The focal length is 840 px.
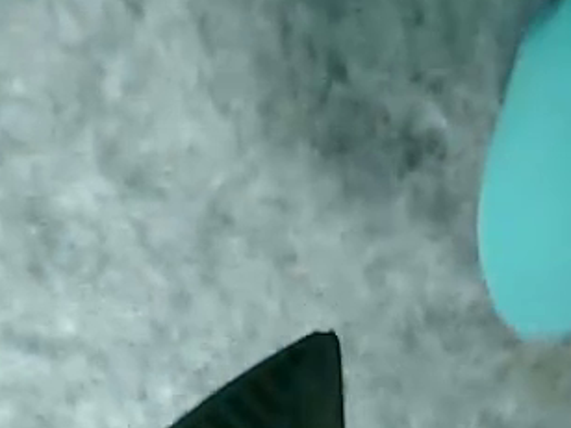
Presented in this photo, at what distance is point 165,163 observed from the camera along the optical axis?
13.5cm

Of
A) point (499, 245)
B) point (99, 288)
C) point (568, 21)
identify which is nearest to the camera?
point (568, 21)

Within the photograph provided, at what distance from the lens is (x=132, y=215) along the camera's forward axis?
14.1cm

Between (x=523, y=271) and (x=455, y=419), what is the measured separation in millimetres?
47

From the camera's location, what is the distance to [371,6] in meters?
0.118

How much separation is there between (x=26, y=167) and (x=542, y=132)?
0.261 ft

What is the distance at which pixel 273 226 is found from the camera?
0.140 meters

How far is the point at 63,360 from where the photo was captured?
161 mm

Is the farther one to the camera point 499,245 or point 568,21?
point 499,245

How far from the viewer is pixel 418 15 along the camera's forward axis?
118mm

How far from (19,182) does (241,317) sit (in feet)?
0.142

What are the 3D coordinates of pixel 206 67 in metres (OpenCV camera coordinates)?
(-0.011, -0.022, 0.126)

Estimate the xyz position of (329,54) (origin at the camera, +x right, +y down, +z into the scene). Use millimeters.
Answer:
(6, -23, 123)

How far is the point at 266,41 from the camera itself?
0.123 metres

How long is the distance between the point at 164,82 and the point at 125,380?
2.48 inches

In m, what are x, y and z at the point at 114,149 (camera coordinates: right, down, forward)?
(-0.026, -0.010, 0.135)

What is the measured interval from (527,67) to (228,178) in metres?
0.050

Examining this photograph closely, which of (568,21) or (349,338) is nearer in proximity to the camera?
(568,21)

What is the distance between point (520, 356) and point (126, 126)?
0.081m

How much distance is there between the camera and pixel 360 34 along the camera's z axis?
0.121 meters

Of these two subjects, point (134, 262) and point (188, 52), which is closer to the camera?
point (188, 52)

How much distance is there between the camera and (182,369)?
16.0cm

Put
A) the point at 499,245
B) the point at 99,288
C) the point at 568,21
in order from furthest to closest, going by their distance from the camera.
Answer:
1. the point at 99,288
2. the point at 499,245
3. the point at 568,21
